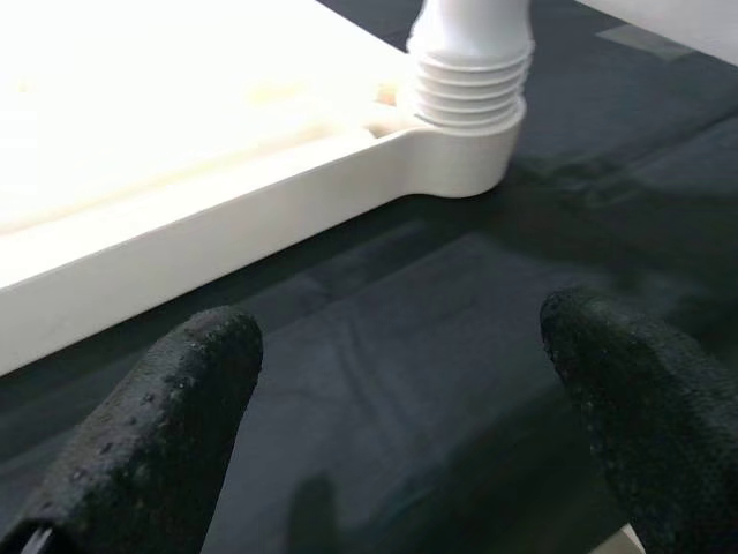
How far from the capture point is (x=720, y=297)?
195 mm

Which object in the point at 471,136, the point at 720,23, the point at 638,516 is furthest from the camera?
the point at 720,23

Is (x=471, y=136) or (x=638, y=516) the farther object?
(x=471, y=136)

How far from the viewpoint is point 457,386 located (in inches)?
6.82

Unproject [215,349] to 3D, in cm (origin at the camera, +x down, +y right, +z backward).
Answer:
(1.2, -2.7, -7.8)

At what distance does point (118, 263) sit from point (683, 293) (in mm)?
225

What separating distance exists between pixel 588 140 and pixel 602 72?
0.097 metres

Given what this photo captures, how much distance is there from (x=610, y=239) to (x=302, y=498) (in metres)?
0.174

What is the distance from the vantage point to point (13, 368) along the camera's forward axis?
0.581 ft

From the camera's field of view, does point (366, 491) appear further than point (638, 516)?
Yes

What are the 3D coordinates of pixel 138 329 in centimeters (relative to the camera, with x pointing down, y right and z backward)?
(2.2, -9.8, -19.3)

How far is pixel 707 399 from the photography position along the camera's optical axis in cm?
6.0

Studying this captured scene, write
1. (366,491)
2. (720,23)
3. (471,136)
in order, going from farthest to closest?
1. (720,23)
2. (471,136)
3. (366,491)

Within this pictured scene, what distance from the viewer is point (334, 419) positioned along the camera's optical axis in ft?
0.545

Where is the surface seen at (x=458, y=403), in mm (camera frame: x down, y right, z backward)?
(46, 30, -169)

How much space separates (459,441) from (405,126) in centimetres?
14.1

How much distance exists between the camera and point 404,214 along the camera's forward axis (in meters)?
0.234

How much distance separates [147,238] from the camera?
168 mm

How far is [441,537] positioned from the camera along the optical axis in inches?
5.73

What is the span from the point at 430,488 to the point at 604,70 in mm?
318

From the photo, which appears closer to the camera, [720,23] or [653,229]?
[653,229]

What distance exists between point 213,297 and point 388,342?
0.080 m

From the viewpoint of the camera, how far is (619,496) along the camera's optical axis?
0.079 meters
